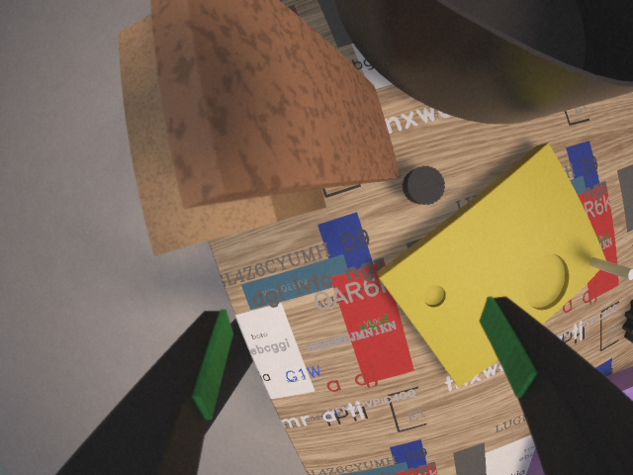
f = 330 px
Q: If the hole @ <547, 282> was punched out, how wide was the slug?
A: 4.0 cm.
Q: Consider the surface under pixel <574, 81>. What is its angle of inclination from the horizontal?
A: 88°.
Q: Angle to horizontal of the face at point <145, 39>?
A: 0°.
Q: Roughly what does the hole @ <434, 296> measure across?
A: 1.5 cm.
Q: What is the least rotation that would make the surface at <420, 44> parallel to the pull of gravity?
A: 3°.
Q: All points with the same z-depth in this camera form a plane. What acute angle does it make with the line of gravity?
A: 80°.
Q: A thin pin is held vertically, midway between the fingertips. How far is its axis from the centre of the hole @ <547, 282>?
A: 13.5 cm.
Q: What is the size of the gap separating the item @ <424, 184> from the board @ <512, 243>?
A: 1.7 cm.
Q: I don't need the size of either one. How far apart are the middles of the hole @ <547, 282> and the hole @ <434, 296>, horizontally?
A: 8.5 cm.
